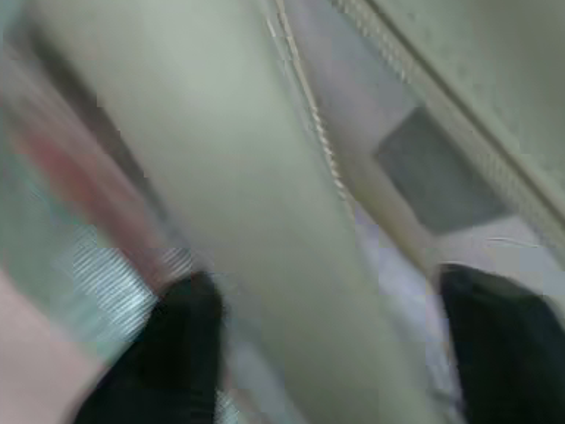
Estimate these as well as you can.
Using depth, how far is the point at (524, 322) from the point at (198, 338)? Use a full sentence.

The direct distance between the point at (524, 322) and the point at (198, 338) works out to 4.2 cm.

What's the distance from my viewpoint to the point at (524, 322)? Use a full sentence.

From the viewpoint of this photo, the point at (524, 322) is 7.4 cm away.

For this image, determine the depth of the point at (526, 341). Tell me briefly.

The depth of the point at (526, 341) is 7.2 cm.

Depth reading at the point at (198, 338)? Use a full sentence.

The point at (198, 338) appears at a camera distance of 7.6 cm.

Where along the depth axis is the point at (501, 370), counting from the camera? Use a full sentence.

The distance from the camera to the point at (501, 370) comes out to 7.3 cm.

